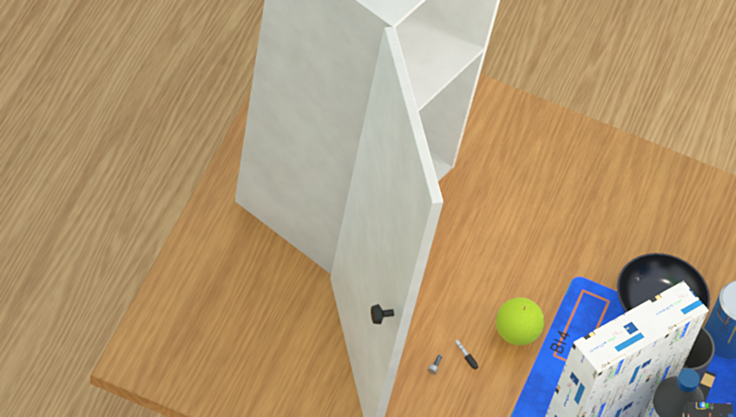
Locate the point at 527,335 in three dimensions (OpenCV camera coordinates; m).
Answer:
(0.231, 0.184, 3.517)

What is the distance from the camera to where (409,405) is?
11.410 feet

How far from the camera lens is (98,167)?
457.5 cm

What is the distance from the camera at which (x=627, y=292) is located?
362.5 centimetres

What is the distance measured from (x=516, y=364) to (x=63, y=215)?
1.259m

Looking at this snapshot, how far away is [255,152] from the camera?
351.5cm

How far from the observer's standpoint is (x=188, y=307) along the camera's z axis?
3.523 meters

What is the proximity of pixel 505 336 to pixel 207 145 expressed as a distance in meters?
1.257

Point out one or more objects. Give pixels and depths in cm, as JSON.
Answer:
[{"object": "plug", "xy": [467, 355], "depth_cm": 352.6}]

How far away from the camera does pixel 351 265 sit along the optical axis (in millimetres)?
3433

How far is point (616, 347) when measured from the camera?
10.632 feet

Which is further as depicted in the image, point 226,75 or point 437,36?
point 226,75

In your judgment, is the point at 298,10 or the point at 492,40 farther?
the point at 492,40

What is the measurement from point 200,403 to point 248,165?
364mm

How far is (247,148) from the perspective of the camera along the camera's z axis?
11.554 feet

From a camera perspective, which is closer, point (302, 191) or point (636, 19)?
point (302, 191)

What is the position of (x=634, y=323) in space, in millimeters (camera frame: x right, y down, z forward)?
(360, 155, 3267)

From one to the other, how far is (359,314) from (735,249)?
654 millimetres
